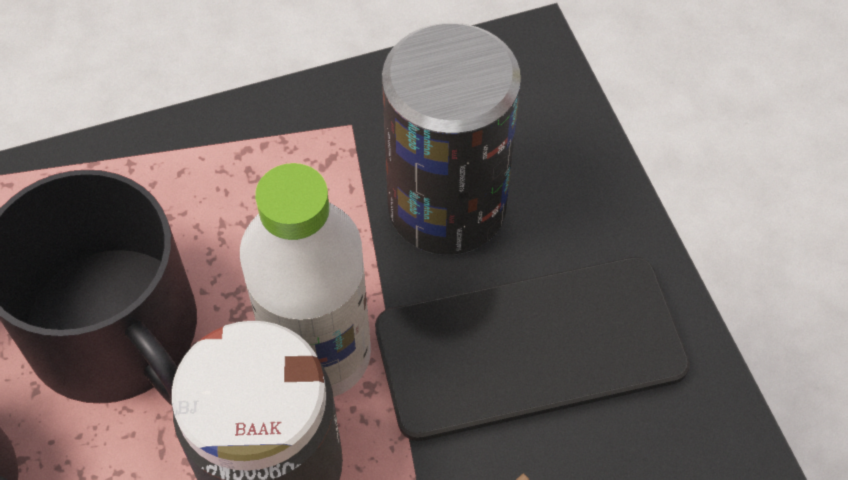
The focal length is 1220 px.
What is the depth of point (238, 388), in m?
0.52
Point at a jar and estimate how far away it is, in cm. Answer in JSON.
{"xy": [256, 407], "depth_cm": 51.5}
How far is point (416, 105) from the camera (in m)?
0.57
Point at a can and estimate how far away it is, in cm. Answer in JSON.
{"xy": [449, 135], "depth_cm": 56.5}
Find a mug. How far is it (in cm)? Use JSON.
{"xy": [89, 277], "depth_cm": 65.4}
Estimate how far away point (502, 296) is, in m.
0.64
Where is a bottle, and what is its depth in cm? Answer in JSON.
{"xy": [309, 270], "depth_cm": 52.2}
